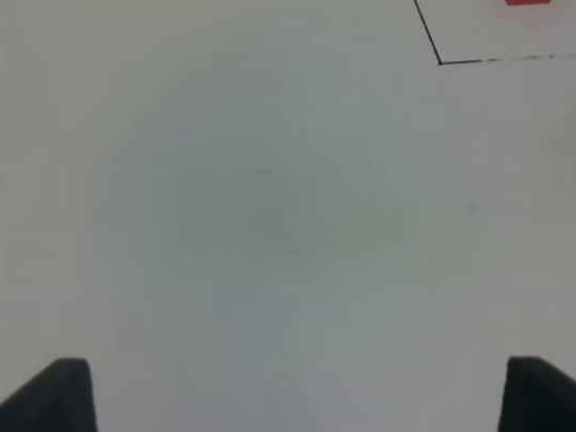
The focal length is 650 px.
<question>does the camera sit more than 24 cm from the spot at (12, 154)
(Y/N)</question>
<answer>Y.</answer>
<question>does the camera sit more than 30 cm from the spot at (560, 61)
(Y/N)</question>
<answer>Y.</answer>
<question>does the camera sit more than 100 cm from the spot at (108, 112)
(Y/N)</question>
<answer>N.</answer>
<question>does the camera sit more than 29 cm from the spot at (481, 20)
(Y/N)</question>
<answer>Y.</answer>
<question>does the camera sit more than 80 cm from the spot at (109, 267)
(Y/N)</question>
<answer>N.</answer>
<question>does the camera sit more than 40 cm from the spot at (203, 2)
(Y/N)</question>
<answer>Y.</answer>
